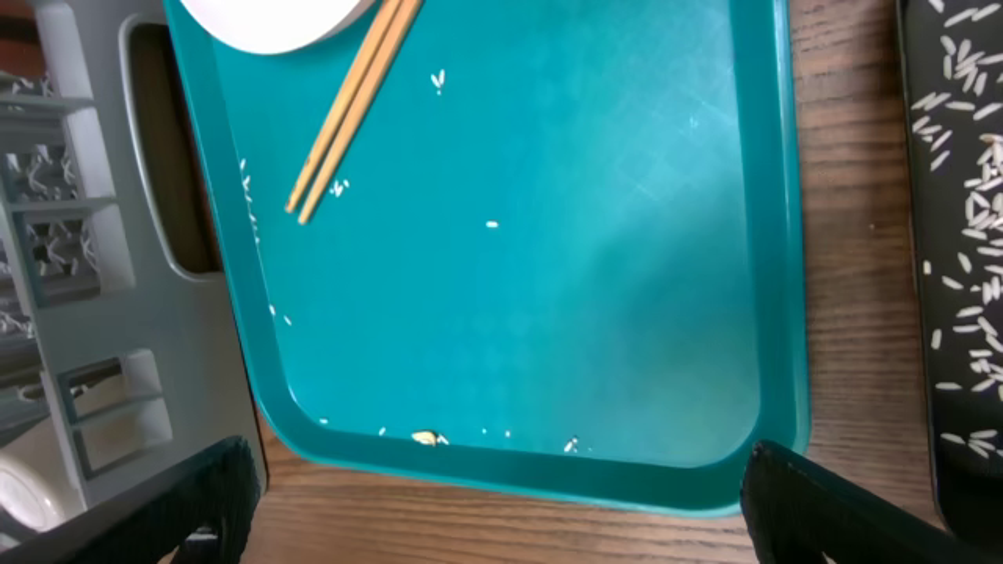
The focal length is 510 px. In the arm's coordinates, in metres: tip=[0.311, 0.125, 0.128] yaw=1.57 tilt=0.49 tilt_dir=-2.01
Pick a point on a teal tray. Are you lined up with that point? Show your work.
Teal tray: pixel (590, 323)
Where the gripper would land: (637, 299)
Offset right in the picture ≈ -0.019 m
Offset up in the picture ≈ -0.013 m
Picture right, in the arm's axes = (cos(yaw), sin(yaw)) = (cos(1.57), sin(1.57)) = (0.001, 1.000)
Picture up, in the arm's axes = (-sin(yaw), cos(yaw)) = (-1.000, 0.001)
Move = offset right · picture right + offset up · picture up = -0.019 · (0.001, 1.000) + (-0.013) · (-1.000, 0.001) = (0.013, -0.019) m
Target = tip + move = (0.311, 0.125) + (0.013, -0.019) = (0.324, 0.106) m
Length of the move = √(0.013² + (-0.019)²) = 0.023 m
Lined up (within 0.02 m)? 0.023 ≥ 0.02, so no
